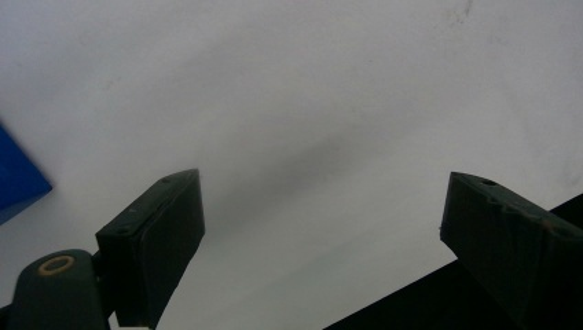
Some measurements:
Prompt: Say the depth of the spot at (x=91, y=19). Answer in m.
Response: Close to 0.131m.

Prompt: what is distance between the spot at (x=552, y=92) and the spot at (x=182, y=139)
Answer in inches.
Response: Just about 7.4in.

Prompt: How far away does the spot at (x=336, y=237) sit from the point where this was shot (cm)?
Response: 16.0cm.

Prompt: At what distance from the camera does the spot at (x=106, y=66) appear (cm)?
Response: The depth is 13.5cm.

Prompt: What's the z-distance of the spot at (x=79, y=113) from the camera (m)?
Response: It's about 0.139m away.

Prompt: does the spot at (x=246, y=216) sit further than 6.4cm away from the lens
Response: Yes.

